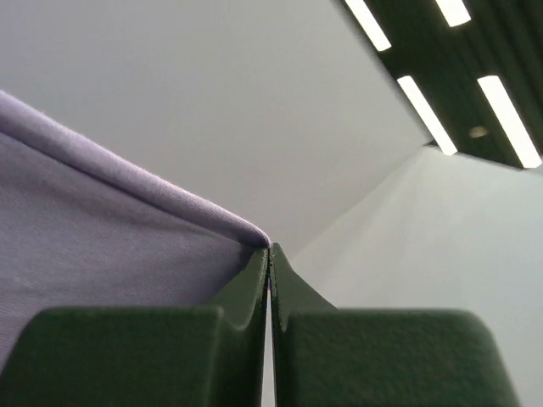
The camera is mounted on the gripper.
Along the camera's viewing axis, the spot at (408, 277) is 50.6 cm out.
Depth-wise, of the spot at (473, 183) and the spot at (201, 262), the nearer is the spot at (201, 262).
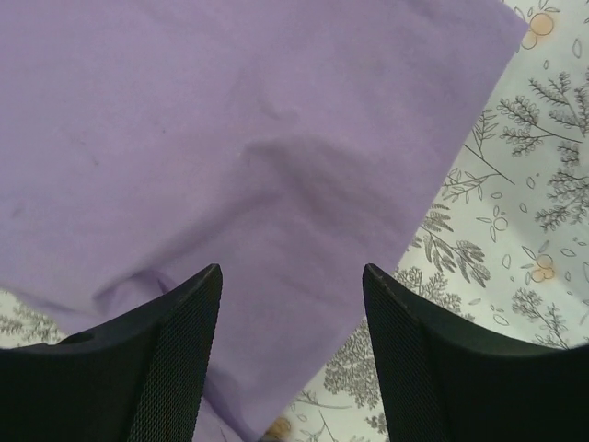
Along the camera's viewing axis, the spot at (519, 21) is 20.0 cm out.
Depth-wise, of the spot at (570, 361) and the spot at (292, 249), the nearer is the spot at (570, 361).
